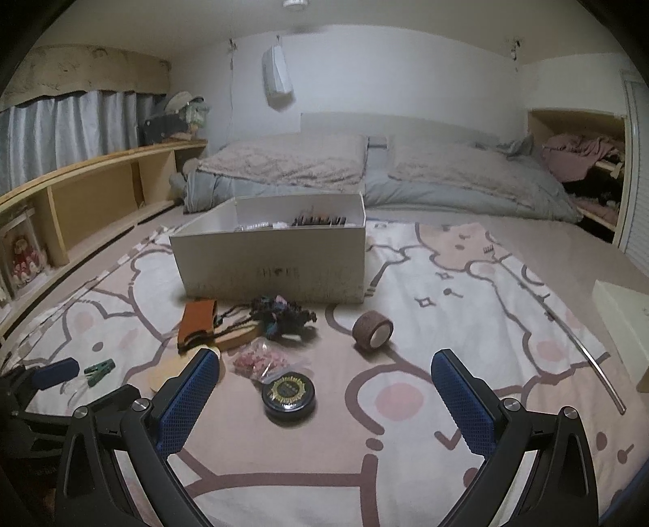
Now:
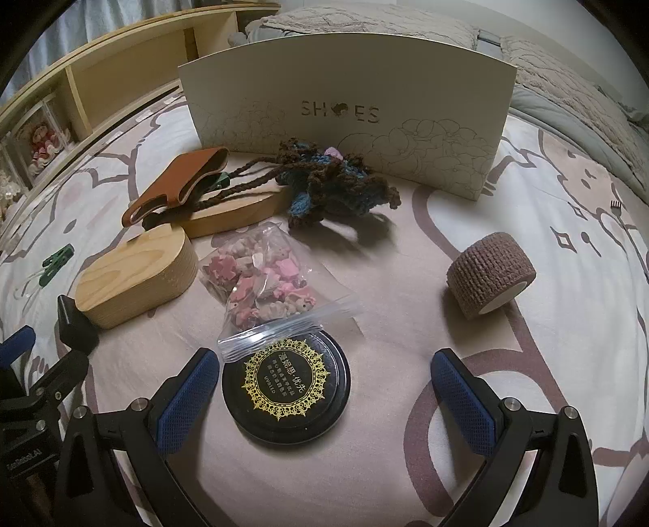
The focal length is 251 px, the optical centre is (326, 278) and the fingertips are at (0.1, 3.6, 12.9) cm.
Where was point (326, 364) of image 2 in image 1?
[302, 381]
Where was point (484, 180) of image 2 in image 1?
[365, 289]
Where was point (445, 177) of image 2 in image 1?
[341, 296]
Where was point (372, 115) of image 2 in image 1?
[295, 273]
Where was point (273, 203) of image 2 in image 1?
[256, 331]
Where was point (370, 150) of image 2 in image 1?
[297, 291]
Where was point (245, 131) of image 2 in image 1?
[220, 285]
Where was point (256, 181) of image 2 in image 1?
[245, 320]
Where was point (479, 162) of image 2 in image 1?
[358, 283]
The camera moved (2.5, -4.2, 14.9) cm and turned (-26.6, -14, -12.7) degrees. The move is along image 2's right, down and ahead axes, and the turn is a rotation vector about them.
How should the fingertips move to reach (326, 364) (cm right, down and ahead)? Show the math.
Same point in image 1: (302, 381)
Lens distortion: too large to triangulate
Depth ≈ 8.2 cm
Right of the camera = (x - centre x) * depth / focal length = (326 - 326) * 8.2 / 251 = 0.0 cm
Down from the camera = (y - centre y) * depth / focal length = (364 - 278) * 8.2 / 251 = 2.8 cm
Offset = (right, down, depth) - fingertips = (0.0, 2.8, 8.2) - (0.1, 3.6, 12.9) = (-0.1, -0.8, -4.7) cm
If I closed now, would that point be between the fingertips? no
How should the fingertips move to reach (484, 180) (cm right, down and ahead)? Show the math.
Same point in image 1: (365, 289)
Lens distortion: too large to triangulate
Depth ≈ 15.0 cm
Right of the camera ≈ 11.8 cm
Down from the camera ≈ -7.3 cm
Offset = (right, down, depth) - fingertips = (11.8, -7.3, 15.0) - (0.1, 3.6, 12.9) = (11.7, -10.9, 2.1) cm
If I closed now, would that point be between the fingertips? no
